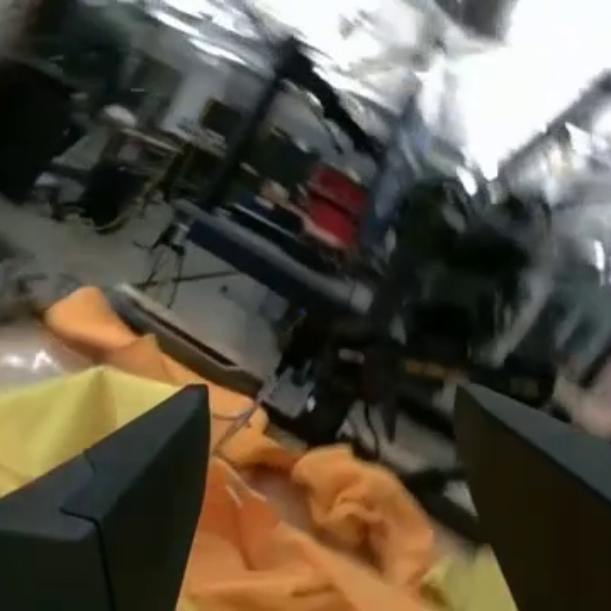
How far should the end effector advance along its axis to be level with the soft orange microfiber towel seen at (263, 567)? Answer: 25 cm
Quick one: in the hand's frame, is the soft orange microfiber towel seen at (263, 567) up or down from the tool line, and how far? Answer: down 29 cm
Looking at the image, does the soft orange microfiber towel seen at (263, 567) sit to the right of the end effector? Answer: no
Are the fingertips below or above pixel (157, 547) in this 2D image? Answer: above
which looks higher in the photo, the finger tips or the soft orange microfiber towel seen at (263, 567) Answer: the finger tips
